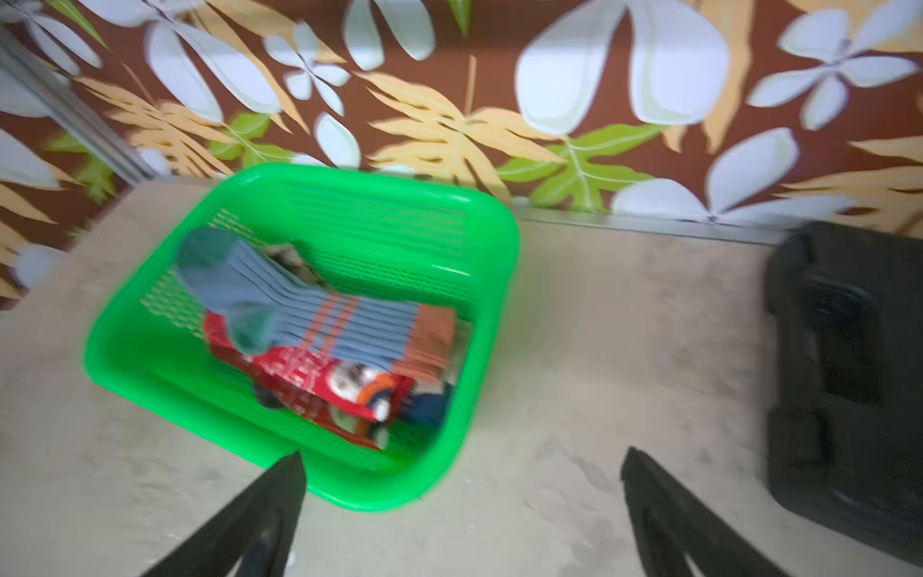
40cm wide hole, the green basket pass or not yes
